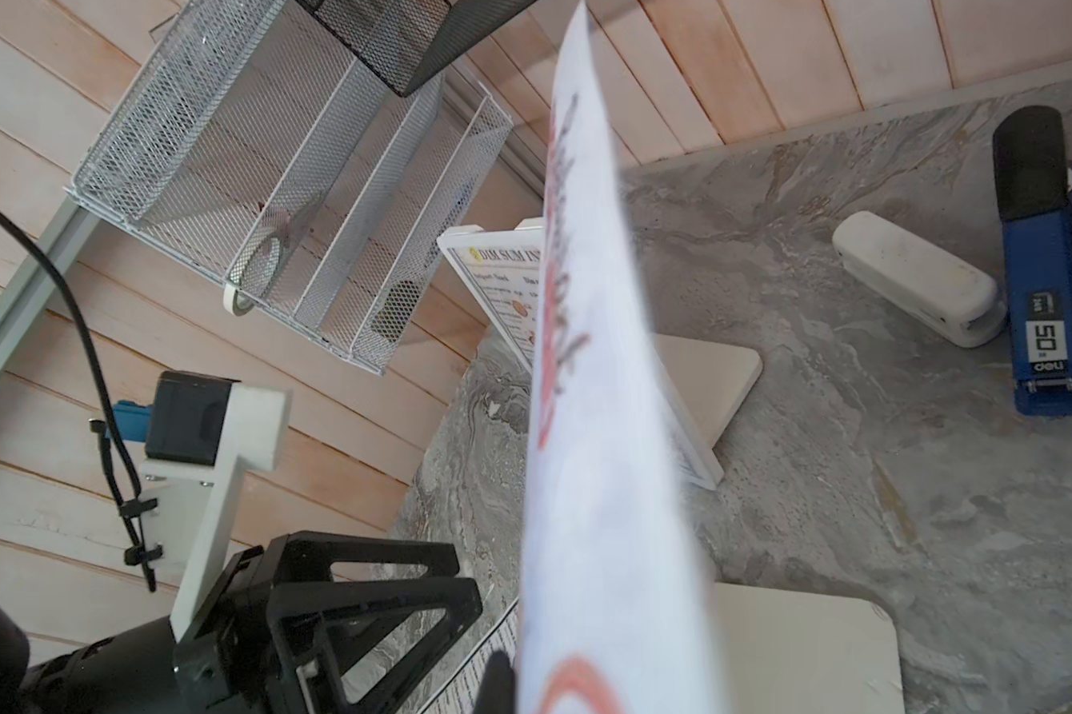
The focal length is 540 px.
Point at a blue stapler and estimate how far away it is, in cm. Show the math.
Position in the image: (1039, 185)
Edge pixels: (1035, 106), (1062, 415)
Size in the image = sqrt((1062 - 1035)^2 + (415 - 106)^2) = 310 px
Actual size: about 15.2 cm
Distance = focal length * actual size / size in the image = 540 * 15.2 / 310 = 26.5 cm
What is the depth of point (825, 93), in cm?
47.4
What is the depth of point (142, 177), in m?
0.48
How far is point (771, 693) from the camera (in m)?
0.31
